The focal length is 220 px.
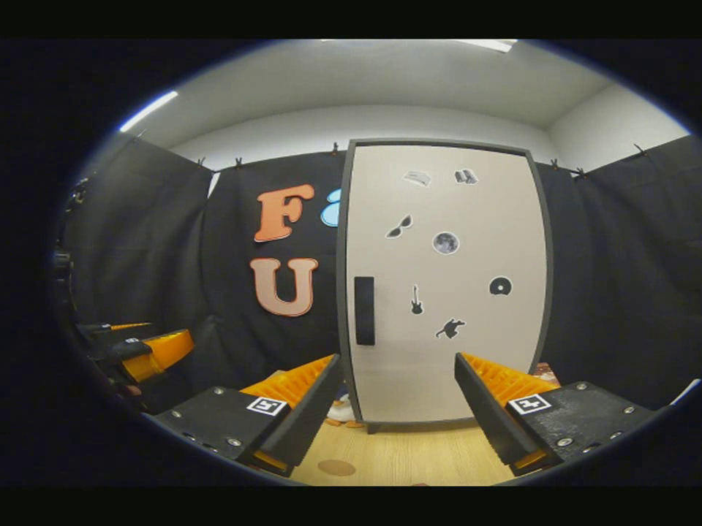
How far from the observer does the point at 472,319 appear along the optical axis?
12.91 inches

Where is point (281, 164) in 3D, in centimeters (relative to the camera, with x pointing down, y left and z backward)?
(-56.1, 37.8, -96.0)

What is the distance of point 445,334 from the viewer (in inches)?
13.45

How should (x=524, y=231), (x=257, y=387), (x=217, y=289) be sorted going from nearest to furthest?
(x=257, y=387), (x=524, y=231), (x=217, y=289)

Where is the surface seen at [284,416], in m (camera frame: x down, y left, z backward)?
(0.072, 0.034, -0.067)

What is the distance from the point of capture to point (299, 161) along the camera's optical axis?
37.16 inches

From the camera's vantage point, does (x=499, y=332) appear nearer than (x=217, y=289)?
Yes

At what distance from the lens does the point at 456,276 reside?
338mm

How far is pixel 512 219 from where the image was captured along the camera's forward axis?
305mm

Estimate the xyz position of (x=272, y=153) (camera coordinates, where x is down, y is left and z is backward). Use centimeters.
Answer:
(-68.3, 47.1, -98.8)

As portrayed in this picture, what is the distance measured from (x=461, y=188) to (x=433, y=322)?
275 mm

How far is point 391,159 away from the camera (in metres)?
0.372

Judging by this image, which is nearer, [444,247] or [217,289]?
[444,247]

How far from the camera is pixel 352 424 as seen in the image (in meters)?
0.558

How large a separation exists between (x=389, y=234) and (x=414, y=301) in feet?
0.447

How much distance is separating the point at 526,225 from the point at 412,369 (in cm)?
37.5

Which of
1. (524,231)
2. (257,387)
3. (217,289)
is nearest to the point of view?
(257,387)

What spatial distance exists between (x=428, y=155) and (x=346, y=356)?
462 mm

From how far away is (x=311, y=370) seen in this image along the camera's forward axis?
124mm

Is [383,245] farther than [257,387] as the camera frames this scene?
Yes

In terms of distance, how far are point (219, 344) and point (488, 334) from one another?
114.2 centimetres

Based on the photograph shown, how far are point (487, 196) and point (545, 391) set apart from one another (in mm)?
373

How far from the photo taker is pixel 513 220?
30.4 cm
